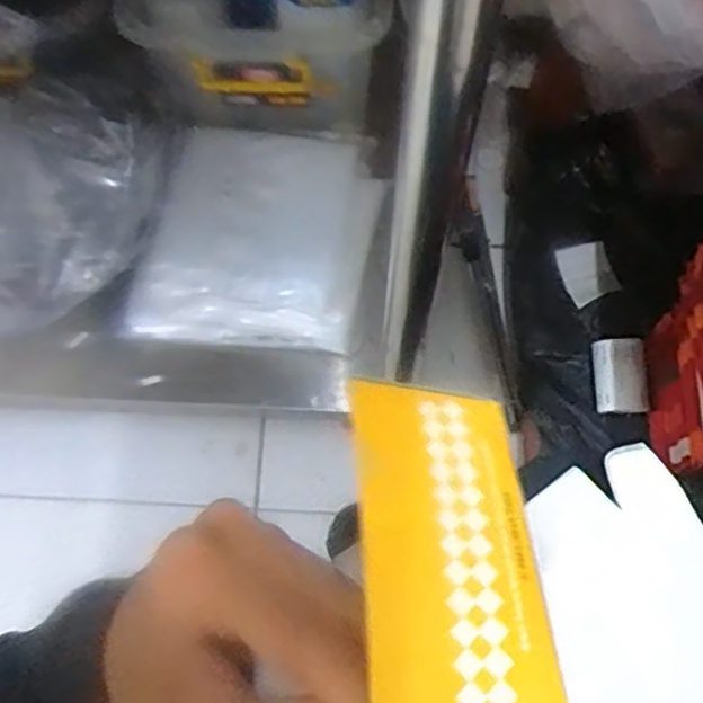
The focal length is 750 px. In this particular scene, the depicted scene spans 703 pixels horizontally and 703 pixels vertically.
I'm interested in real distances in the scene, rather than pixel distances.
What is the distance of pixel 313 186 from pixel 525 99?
16.58 inches

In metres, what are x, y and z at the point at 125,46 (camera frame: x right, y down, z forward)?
(-0.233, -0.314, 0.772)

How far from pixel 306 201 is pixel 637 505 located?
54.9cm

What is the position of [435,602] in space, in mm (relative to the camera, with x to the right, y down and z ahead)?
(21, 63, 188)

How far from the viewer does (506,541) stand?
7.88 inches

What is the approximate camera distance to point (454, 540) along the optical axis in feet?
0.65

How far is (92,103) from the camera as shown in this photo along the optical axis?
30.36 inches

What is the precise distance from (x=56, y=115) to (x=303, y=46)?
26.2cm

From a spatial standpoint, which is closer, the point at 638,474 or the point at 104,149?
the point at 638,474

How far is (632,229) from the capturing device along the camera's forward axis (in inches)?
39.02

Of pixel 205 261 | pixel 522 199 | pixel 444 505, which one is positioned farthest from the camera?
pixel 522 199

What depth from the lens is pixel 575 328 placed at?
0.91 m

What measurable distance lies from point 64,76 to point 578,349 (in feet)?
2.11

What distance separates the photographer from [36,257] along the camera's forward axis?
771mm

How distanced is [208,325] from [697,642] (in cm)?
60.0

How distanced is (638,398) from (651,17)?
0.51 metres

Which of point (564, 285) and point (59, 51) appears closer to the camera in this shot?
point (59, 51)

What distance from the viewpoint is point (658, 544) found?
1.399ft

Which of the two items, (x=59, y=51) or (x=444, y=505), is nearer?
(x=444, y=505)

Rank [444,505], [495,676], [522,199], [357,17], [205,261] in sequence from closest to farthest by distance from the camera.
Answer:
[495,676] < [444,505] < [357,17] < [205,261] < [522,199]

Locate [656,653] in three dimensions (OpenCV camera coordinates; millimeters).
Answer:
(167, 166, 411)

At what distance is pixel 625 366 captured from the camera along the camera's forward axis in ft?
2.81

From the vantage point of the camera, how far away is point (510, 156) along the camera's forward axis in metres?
1.14
